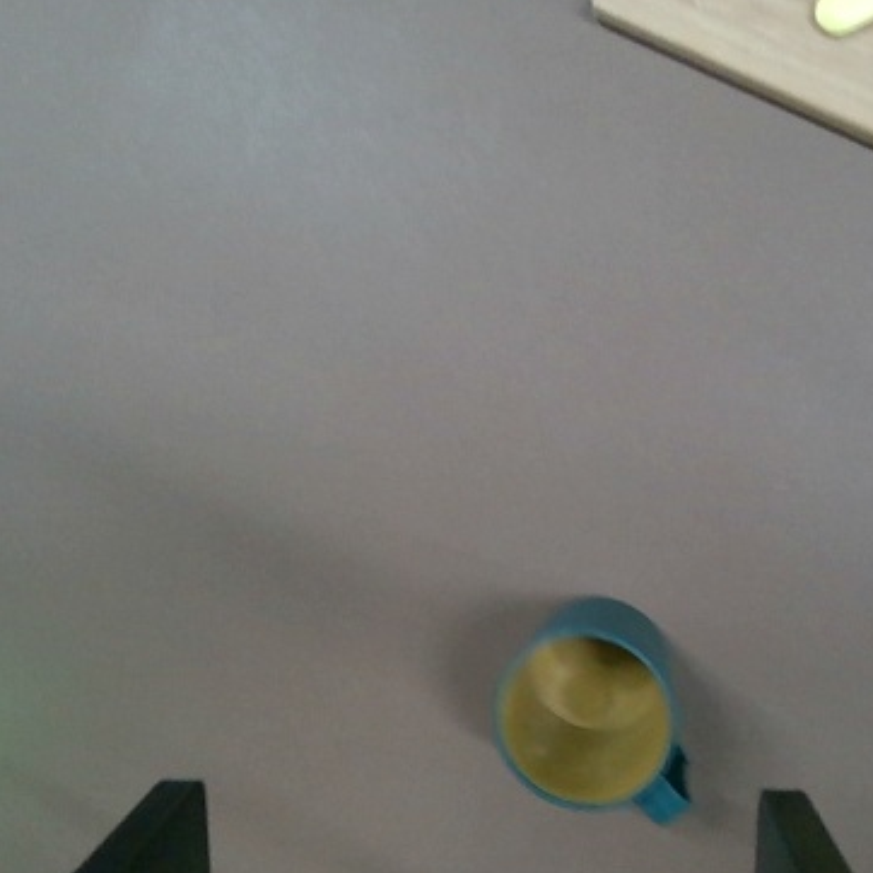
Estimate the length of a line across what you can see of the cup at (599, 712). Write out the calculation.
Real span ≈ 8.3 cm
Edges: (494, 719), (677, 707)
Span in pixels = sqrt((677 - 494)^2 + (719 - 707)^2) = 183 px
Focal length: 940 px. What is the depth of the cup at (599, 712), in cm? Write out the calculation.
Distance from the camera = focal length * real span / span in pixels = 940 * 8.3 / 183 = 42.6 cm
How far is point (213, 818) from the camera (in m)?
0.545
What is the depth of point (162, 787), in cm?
15.1
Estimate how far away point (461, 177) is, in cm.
49.8
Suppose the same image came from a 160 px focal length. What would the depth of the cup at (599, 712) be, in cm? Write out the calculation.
Distance from the camera = focal length * real span / span in pixels = 160 * 8.3 / 183 = 7.3 cm
